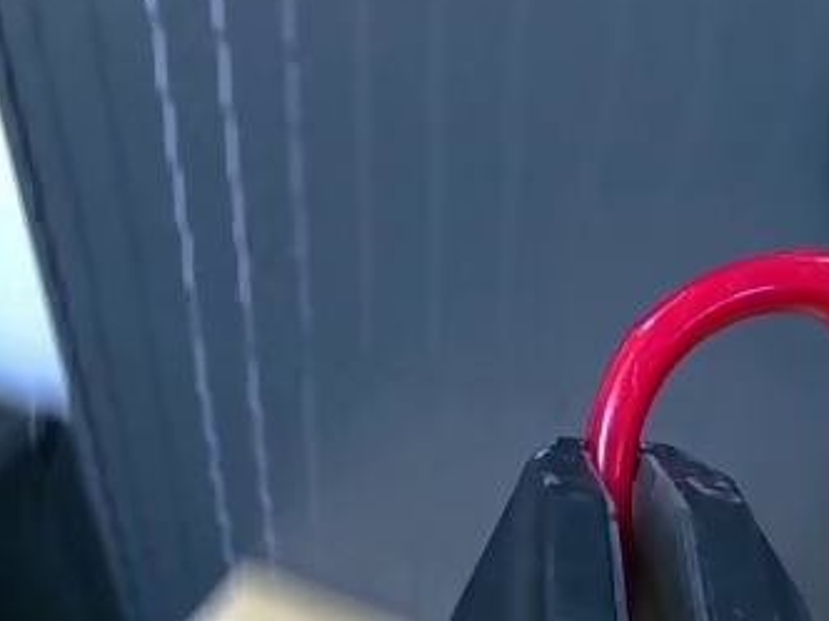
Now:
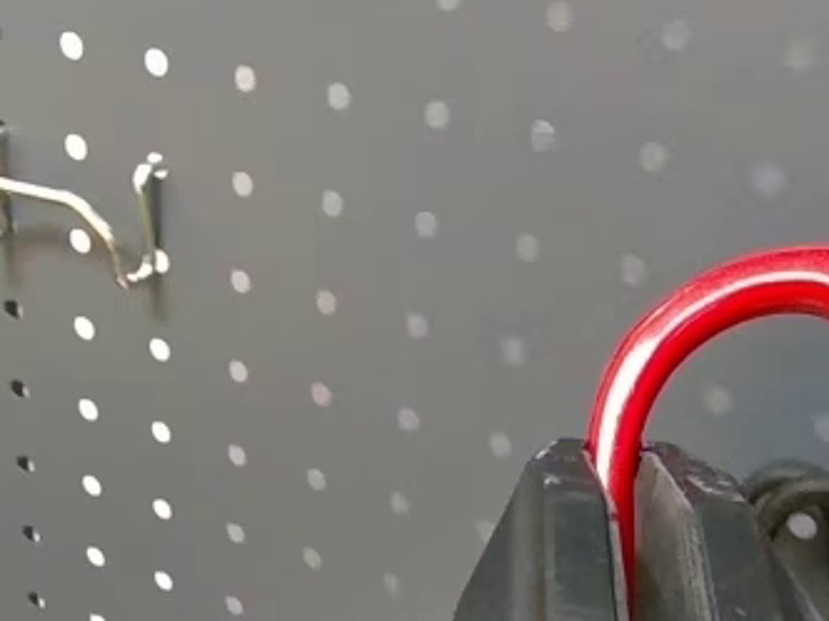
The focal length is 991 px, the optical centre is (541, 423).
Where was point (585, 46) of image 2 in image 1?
out of view
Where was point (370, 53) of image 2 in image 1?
out of view
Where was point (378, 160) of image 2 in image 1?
out of view
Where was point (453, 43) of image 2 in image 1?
out of view
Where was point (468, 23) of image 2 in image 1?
out of view
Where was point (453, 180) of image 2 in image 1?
out of view
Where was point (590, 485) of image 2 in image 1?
on the gripper
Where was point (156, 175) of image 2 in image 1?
out of view
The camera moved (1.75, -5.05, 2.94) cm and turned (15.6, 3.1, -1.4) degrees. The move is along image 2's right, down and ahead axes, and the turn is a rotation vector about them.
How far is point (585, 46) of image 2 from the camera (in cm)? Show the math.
Same point in image 1: out of view, so can't triangulate
Depth by eye ~ 19.4 cm
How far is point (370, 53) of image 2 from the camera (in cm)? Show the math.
Same point in image 1: out of view, so can't triangulate
Depth by eye ~ 21.0 cm
